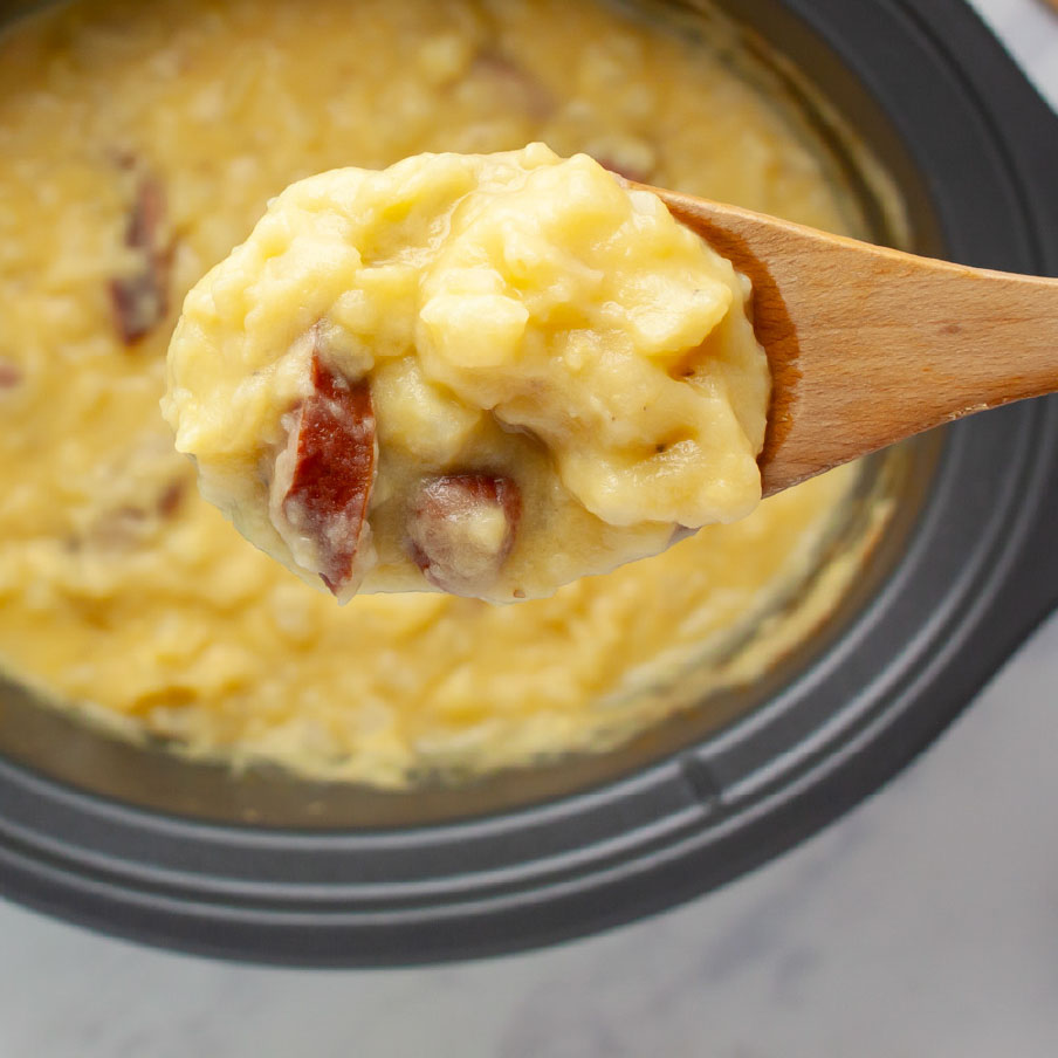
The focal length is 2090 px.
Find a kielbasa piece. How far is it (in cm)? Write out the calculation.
Position in the image: (327, 474)
Edge pixels: (318, 350), (323, 583)
Apparent size = √((323 - 318)² + (583 - 350)²) = 233 px
Actual size ≈ 3.5 cm
Distance from the camera = focal length · actual size / apparent size = 2090 · 3.5 / 233 = 31.4 cm
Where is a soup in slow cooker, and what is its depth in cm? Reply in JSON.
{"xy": [96, 276], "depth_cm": 42.2}
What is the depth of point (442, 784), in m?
0.429
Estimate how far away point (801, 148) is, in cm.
42.7
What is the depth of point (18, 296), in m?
0.423
